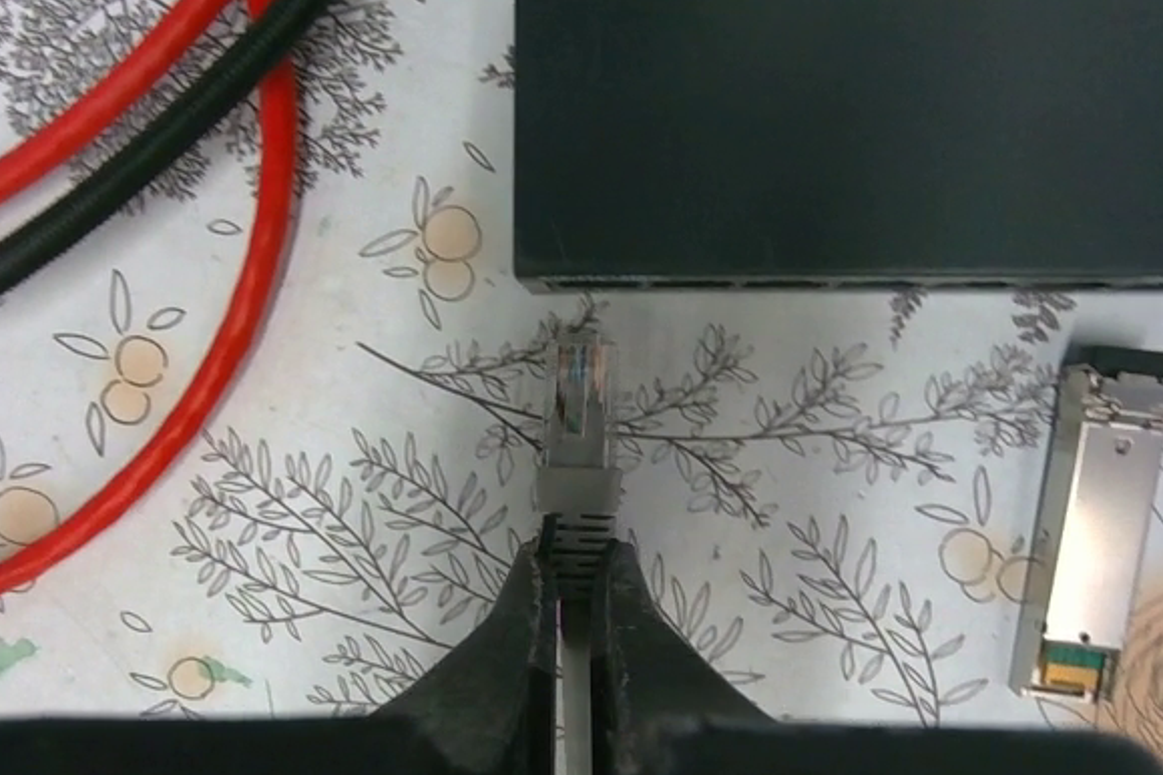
Q1. Along whichever side is longest, how long is the silver transceiver module?
1: 121 millimeters
2: 58 millimeters
A1. 2

